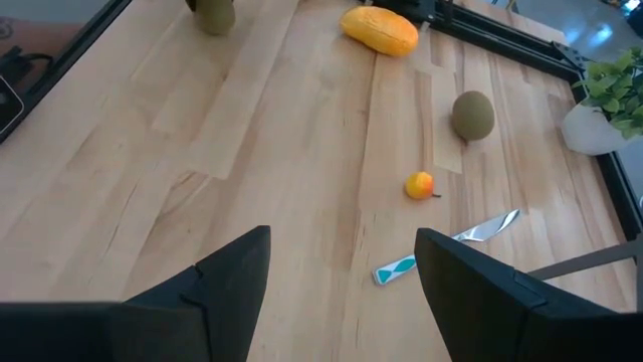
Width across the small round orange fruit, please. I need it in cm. About 3.1 centimeters, judging by the image.
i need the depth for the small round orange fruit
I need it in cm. 36.2 centimeters, roughly.
